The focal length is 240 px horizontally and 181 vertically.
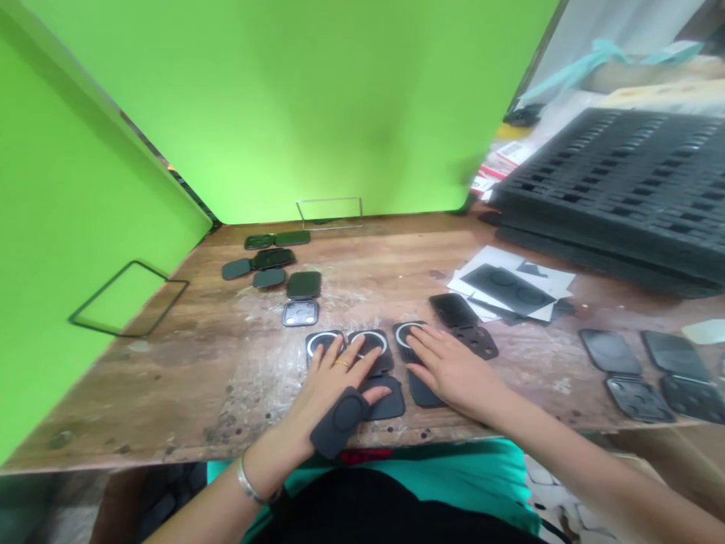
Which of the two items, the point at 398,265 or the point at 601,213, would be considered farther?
the point at 398,265

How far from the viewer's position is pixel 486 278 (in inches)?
17.67

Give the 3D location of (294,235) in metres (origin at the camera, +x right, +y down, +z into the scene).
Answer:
(-0.162, -0.113, 0.571)

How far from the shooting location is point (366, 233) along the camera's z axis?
1.879 ft

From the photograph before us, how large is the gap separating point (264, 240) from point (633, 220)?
0.636 meters

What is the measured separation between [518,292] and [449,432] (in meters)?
0.302

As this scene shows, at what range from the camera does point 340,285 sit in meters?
0.461

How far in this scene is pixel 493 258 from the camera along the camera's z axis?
0.494 metres

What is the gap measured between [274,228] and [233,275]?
0.191 m

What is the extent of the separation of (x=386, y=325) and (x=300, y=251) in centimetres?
28.5

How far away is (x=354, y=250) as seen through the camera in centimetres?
52.4

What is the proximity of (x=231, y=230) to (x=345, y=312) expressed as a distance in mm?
418

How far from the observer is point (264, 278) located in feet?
1.555

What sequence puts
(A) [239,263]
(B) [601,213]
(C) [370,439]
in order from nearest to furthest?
1. (C) [370,439]
2. (B) [601,213]
3. (A) [239,263]

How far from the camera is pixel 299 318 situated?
1.333 feet

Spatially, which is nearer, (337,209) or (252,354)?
(252,354)

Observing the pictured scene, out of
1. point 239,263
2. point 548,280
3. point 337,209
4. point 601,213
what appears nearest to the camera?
point 601,213

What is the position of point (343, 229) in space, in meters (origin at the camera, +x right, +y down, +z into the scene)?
(-0.046, -0.134, 0.584)

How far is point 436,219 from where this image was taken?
0.610 metres

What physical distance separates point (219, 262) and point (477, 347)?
0.536 m

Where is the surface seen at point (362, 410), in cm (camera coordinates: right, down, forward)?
(0.0, 21.9, 28.3)

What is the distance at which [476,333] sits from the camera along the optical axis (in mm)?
366

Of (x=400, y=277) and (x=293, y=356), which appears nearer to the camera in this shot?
(x=293, y=356)
